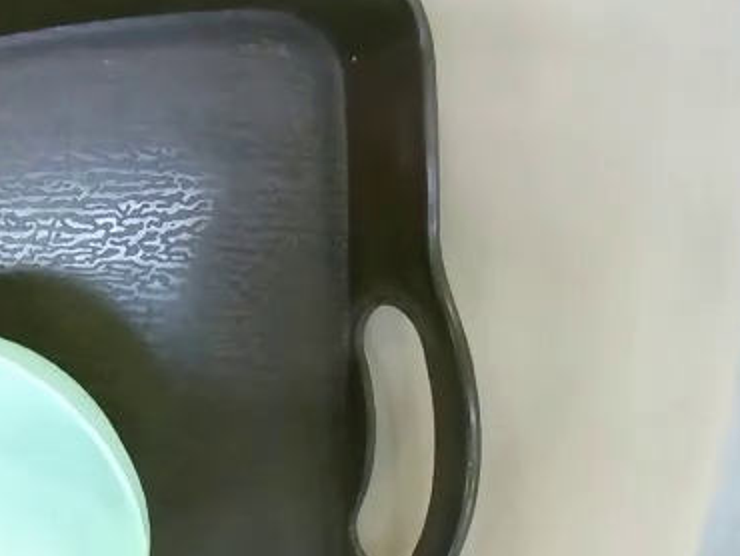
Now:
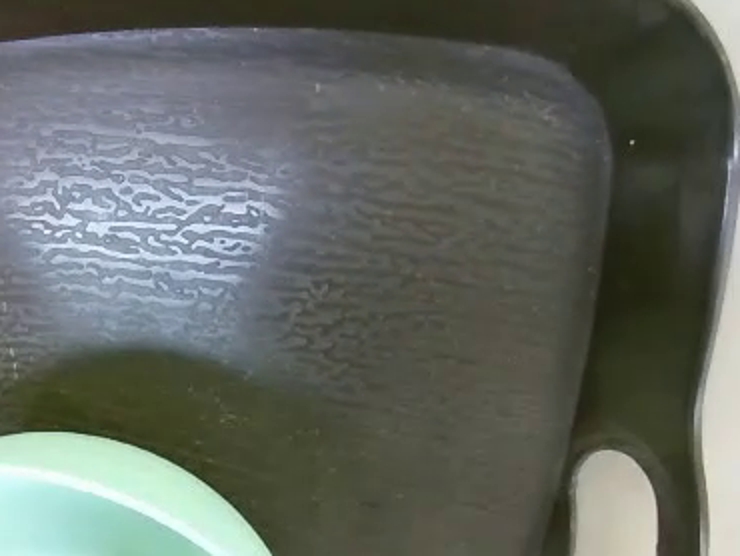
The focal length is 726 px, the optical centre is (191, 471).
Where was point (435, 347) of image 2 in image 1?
[221, 242]
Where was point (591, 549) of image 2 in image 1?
[396, 403]
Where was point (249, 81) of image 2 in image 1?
[57, 64]
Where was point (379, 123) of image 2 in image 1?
[153, 80]
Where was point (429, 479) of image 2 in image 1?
[237, 352]
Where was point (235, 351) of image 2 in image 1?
[68, 266]
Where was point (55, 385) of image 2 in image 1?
out of view
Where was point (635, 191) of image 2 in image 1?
[360, 96]
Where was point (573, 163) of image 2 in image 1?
[309, 85]
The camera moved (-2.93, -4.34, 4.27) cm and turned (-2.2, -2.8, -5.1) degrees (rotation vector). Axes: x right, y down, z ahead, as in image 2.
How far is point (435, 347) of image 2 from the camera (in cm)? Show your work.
Match in image 1: (221, 242)
Lens distortion: too large to triangulate
Depth by eye ~ 15.1 cm
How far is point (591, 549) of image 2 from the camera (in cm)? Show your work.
Match in image 1: (396, 403)
Lens distortion: too large to triangulate
Depth by eye ~ 17.1 cm
